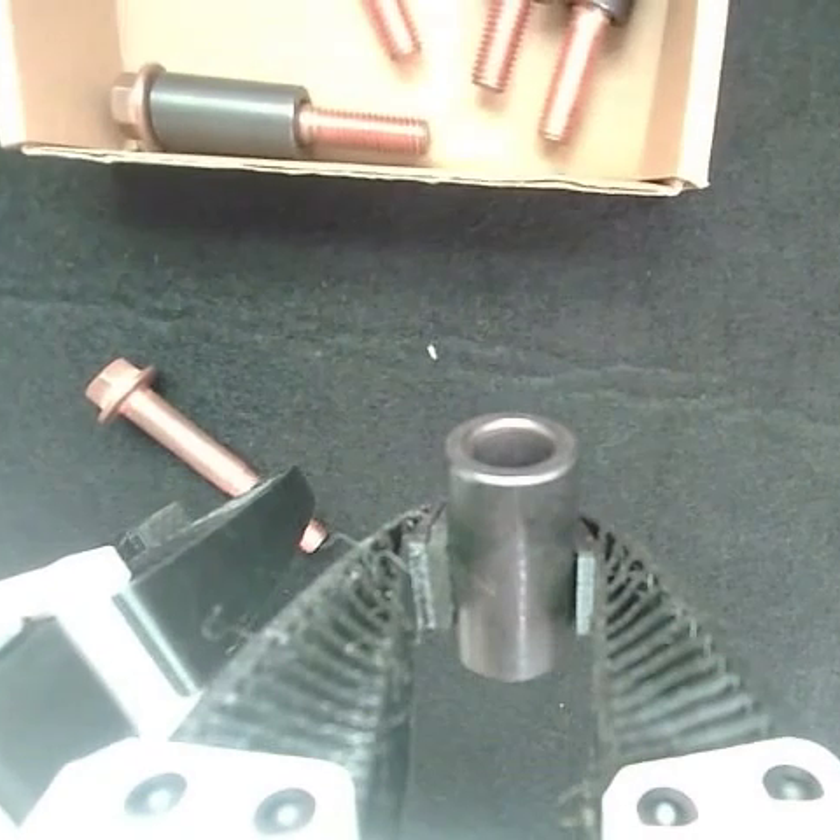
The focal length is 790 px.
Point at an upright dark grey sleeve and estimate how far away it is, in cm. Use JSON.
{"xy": [510, 515], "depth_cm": 11.1}
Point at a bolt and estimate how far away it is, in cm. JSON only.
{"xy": [189, 440], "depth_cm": 22.0}
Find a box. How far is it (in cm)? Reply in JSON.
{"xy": [252, 35], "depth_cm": 19.2}
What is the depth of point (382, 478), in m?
0.237
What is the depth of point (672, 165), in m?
0.176
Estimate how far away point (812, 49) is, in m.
0.205
